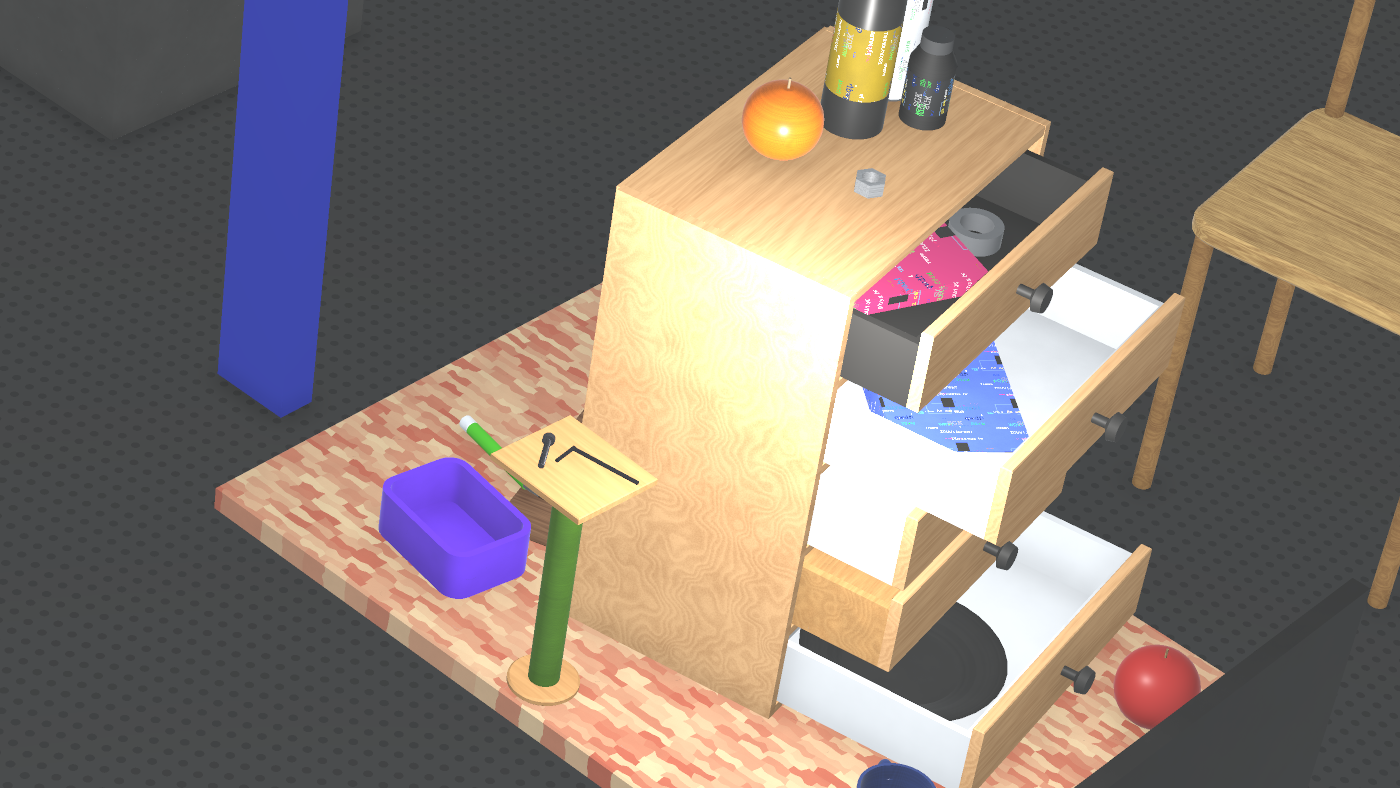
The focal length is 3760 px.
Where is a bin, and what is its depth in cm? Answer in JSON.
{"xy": [454, 527], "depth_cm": 364.5}
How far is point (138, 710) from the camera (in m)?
4.722
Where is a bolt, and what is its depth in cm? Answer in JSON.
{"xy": [547, 443], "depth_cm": 334.0}
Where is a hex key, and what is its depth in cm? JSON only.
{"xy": [598, 462], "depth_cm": 333.8}
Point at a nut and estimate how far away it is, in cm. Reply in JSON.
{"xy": [869, 183], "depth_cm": 332.3}
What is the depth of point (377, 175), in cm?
574.6
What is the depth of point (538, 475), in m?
3.316
